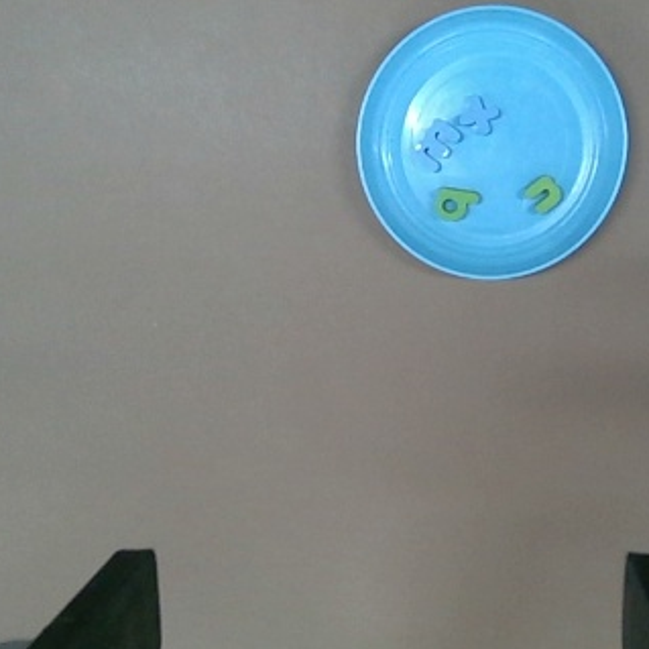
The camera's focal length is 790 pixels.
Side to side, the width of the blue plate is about eight inches.
